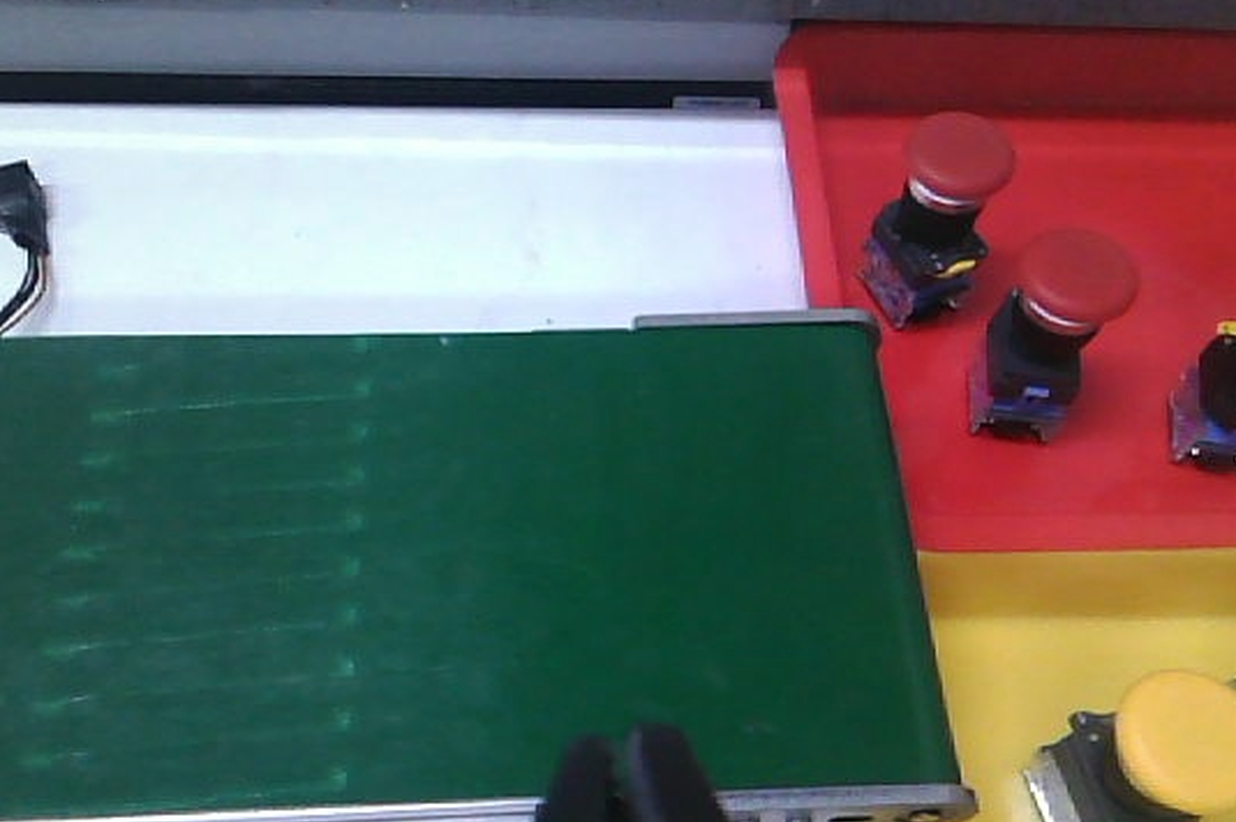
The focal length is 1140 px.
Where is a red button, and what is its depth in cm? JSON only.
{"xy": [959, 155], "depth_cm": 39.0}
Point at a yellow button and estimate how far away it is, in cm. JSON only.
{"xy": [1190, 735], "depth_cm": 29.2}
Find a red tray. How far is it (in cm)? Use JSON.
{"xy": [1202, 146], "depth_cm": 50.4}
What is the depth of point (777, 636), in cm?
31.2
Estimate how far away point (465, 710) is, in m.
0.30
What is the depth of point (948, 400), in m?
0.43
